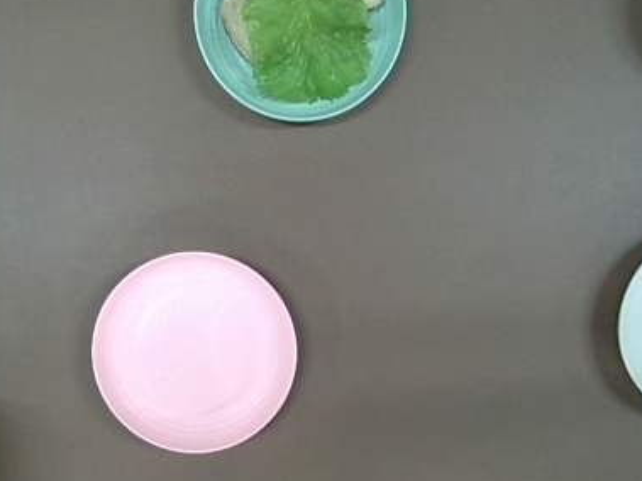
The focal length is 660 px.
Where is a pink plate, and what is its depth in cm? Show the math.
Pixel: (195, 334)
Edge pixels: (92, 353), (297, 353)
Span in pixels = 297 - 92 = 205 px
Actual span: about 20.0 cm
Distance = focal length * actual span / span in pixels = 660 * 20.0 / 205 = 64.4 cm
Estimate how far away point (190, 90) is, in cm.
63.6
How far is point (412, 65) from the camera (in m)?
0.637
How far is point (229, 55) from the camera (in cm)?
62.1
